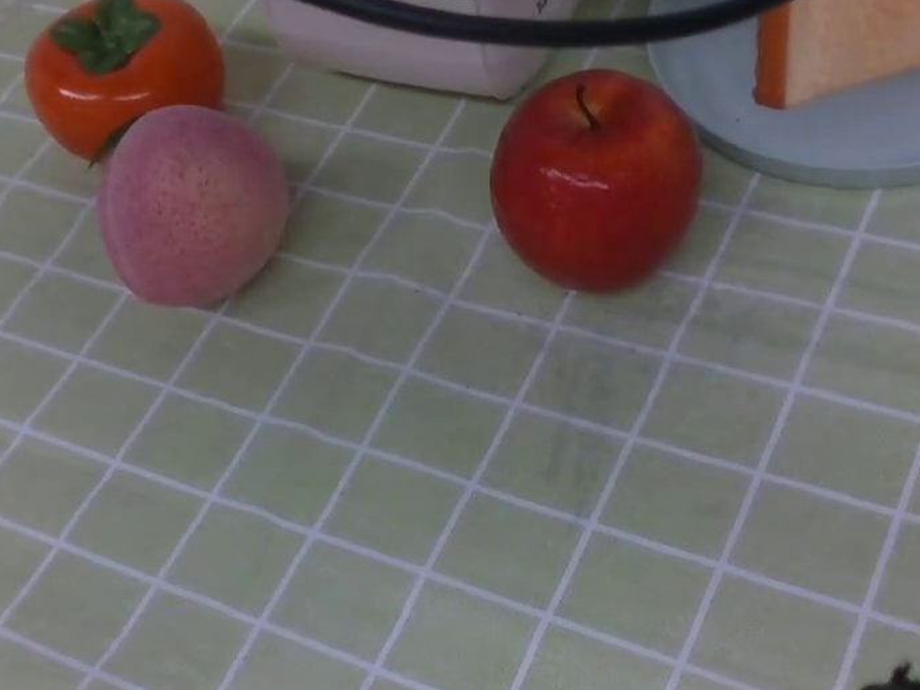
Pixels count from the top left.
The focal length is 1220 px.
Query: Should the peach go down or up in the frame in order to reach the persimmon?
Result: up
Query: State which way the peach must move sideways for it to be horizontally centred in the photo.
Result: right
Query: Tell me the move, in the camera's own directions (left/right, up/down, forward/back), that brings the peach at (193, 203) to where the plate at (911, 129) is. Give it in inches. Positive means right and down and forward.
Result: 11.4, -1.4, 1.0
